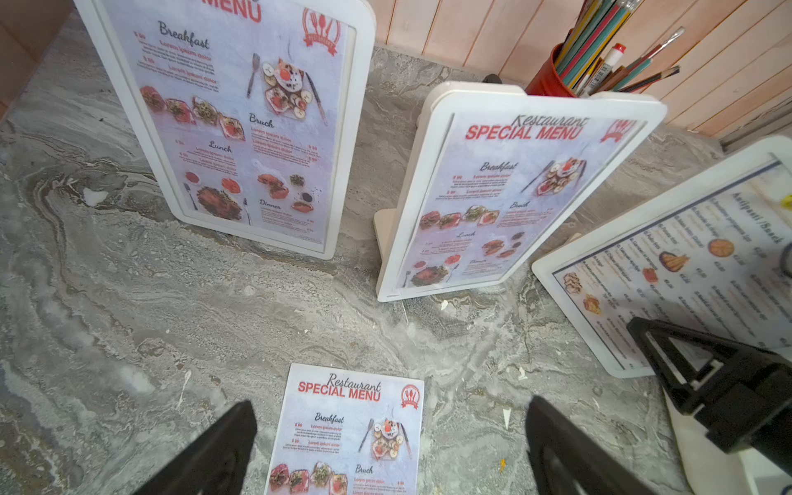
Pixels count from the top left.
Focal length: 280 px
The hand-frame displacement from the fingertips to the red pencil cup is 18.9 centimeters to the right, 10.6 centimeters up and 32.0 centimeters forward.
